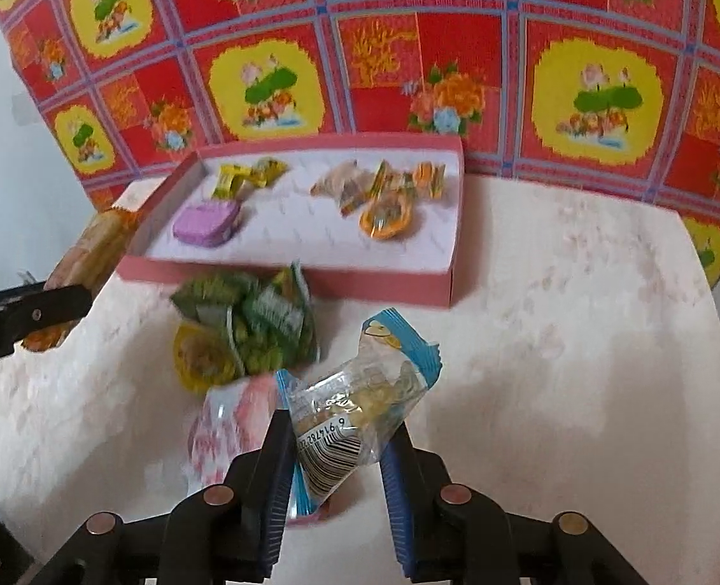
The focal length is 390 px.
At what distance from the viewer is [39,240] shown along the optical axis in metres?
0.66

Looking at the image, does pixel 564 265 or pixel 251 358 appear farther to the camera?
pixel 564 265

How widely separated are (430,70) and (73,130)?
45.7cm

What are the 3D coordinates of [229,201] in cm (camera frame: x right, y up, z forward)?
(-11.4, 8.2, 32.5)

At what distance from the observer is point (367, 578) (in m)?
0.14

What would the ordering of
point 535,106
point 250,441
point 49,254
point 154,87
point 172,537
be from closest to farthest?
1. point 172,537
2. point 250,441
3. point 535,106
4. point 154,87
5. point 49,254

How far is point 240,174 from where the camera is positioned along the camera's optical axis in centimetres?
34.0

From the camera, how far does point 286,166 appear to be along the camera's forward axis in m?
0.37

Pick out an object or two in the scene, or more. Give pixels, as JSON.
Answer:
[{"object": "small clear packet", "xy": [358, 414]}]

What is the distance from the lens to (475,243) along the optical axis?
273 mm

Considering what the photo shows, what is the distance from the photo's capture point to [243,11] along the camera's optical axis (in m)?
0.26

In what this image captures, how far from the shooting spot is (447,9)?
0.765 ft

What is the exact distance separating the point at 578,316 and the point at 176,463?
0.26 meters

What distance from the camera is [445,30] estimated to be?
0.813ft

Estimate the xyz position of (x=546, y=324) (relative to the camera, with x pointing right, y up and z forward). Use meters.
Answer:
(0.113, -0.018, 0.217)

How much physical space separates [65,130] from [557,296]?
604 millimetres

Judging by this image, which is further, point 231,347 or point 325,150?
point 325,150

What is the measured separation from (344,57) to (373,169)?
0.11m
